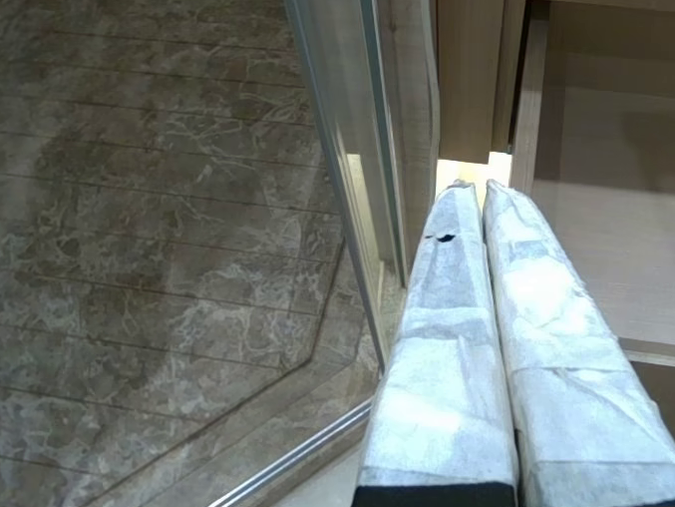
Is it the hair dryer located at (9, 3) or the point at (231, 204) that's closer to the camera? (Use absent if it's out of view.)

absent

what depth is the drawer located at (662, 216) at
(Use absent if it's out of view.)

about 57.5 cm

